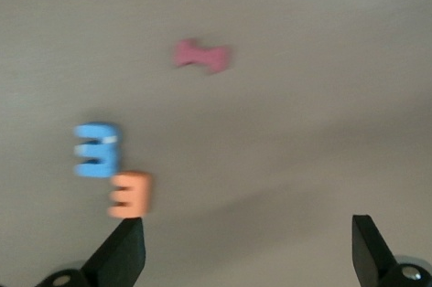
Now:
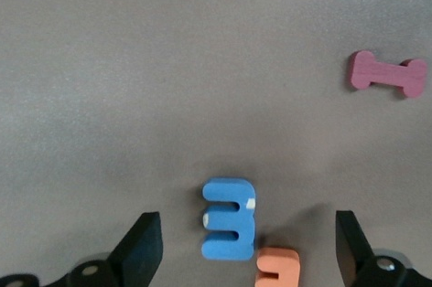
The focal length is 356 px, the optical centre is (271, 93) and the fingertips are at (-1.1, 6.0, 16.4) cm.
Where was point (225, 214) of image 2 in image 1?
[92, 146]
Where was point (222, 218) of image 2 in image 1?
[90, 148]
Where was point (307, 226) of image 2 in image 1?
[154, 157]
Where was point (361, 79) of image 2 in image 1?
[183, 60]
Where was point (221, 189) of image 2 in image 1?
[90, 130]
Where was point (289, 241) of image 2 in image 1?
[142, 167]
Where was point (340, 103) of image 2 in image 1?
[170, 75]
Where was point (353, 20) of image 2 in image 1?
[177, 19]
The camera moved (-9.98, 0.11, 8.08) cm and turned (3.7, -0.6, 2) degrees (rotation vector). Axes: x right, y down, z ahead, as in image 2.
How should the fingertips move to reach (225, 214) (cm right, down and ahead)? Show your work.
In image 1: (92, 146)
Lens distortion: small
Corrected for the turn = (92, 146) rotated by (-3.7, 0.6, -2) degrees = (97, 176)
Shift in x = 97 - 225 = -128 px
Pixels from centre = 97 - 271 = -174 px
Depth = (focal length · move right - pixels from centre · move ahead) / shift = (356 · (-9.98) - (-174) · 8.08) / (-128) = (-3552.88 - (-1405.92)) / (-128) = -2146.96 / (-128) = 16.8 cm
Right of the camera = (x - centre x) · depth / focal length = (225 - 271) · 16.8 / 356 = -2.2 cm
Down from the camera = (y - centre y) · depth / focal length = (214 - 93) · 16.8 / 356 = 5.7 cm
Offset = (right, down, depth) - fingertips = (-2.2, 5.7, 16.8) - (-1.1, 6.0, 16.4) = (-1.1, -0.3, 0.4) cm
Between the fingers? yes
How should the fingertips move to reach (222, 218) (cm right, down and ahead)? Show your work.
In image 1: (90, 148)
Lens distortion: small
Corrected for the turn = (90, 148) rotated by (-3.7, 0.6, -2) degrees = (95, 178)
Shift in x = 95 - 222 = -127 px
Pixels from centre = 95 - 271 = -176 px
Depth = (focal length · move right - pixels from centre · move ahead) / shift = (356 · (-9.98) - (-176) · 8.08) / (-127) = (-3552.88 - (-1422.08)) / (-127) = -2130.8 / (-127) = 16.8 cm
Right of the camera = (x - centre x) · depth / focal length = (222 - 271) · 16.8 / 356 = -2.3 cm
Down from the camera = (y - centre y) · depth / focal length = (218 - 93) · 16.8 / 356 = 5.9 cm
Offset = (right, down, depth) - fingertips = (-2.3, 5.9, 16.8) - (-1.1, 6.0, 16.4) = (-1.2, -0.1, 0.4) cm
Between the fingers? yes
